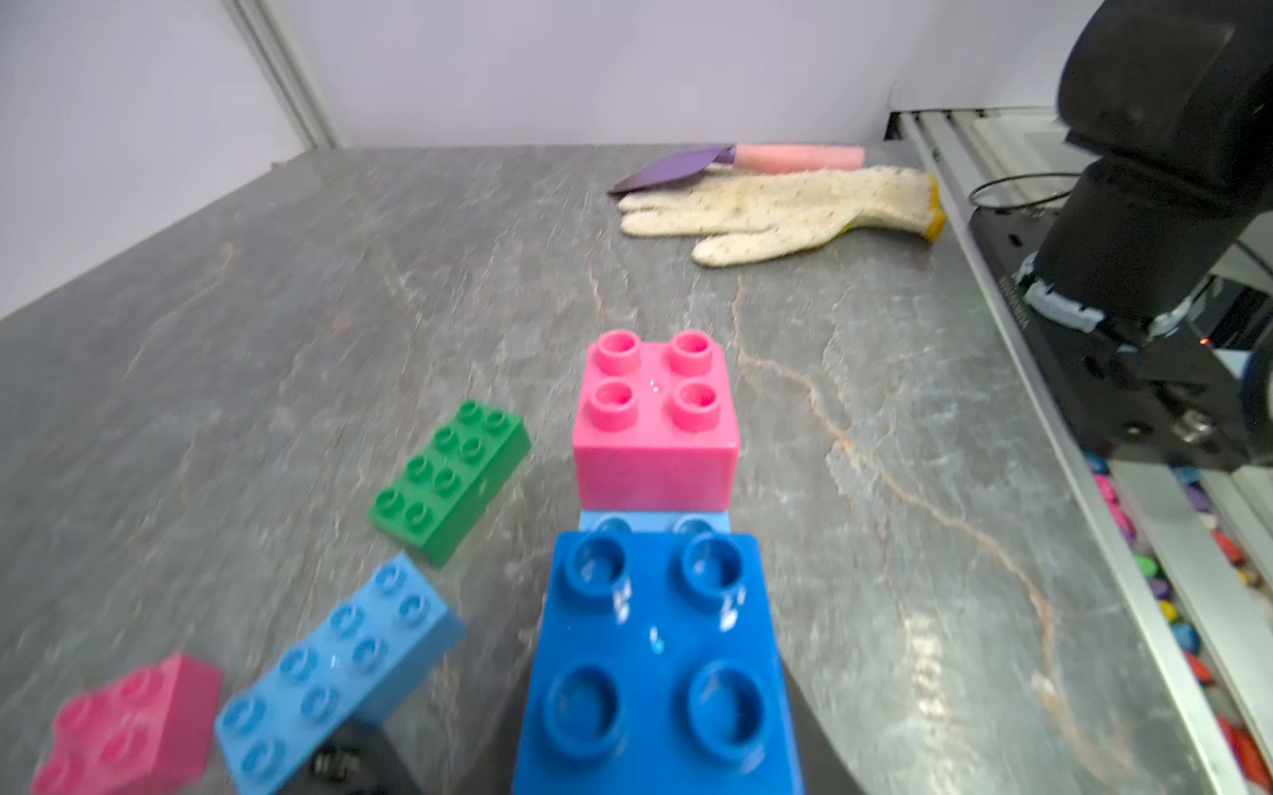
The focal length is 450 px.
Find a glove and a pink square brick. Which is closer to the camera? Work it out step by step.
Glove: at (766, 216), depth ≈ 33.1 cm
Pink square brick: at (134, 730), depth ≈ 13.5 cm
Depths: 13.5 < 33.1
Closer to the camera: pink square brick
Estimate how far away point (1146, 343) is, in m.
0.203
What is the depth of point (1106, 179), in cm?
18.9
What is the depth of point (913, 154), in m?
0.406
